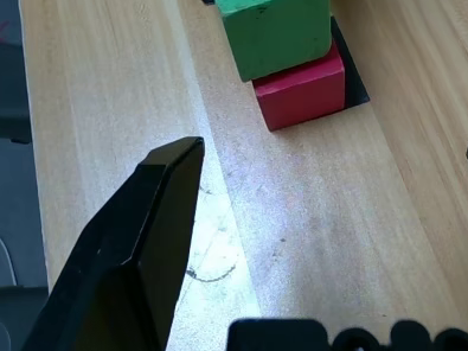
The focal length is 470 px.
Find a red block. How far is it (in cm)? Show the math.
Pixel: (307, 91)
Opposite edges: (259, 107), (344, 73)
Size in the image = sqrt((344 - 259)**2 + (107 - 73)**2) = 92 px
Real size ~ 4.0 cm
Distance = focal length * real size / size in the image = 470 * 4.0 / 92 = 20.4 cm
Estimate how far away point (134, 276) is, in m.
0.08
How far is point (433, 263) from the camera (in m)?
0.20
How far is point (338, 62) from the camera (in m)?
0.20
